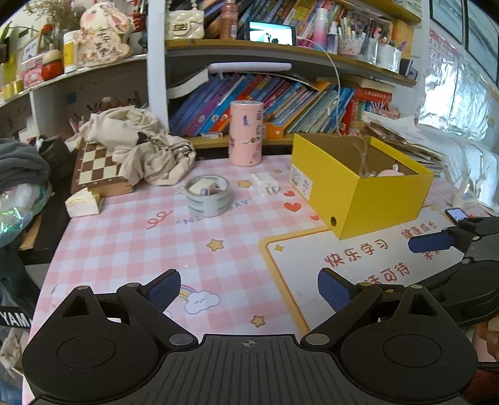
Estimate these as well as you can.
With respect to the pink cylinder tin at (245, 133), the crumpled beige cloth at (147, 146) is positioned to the left in the frame.
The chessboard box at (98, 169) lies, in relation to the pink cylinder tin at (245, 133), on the left side of it in the image.
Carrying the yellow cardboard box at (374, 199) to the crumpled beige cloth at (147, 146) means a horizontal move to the left in the frame.
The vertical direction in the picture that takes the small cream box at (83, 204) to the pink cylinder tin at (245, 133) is up.
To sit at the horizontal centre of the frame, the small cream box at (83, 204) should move right.
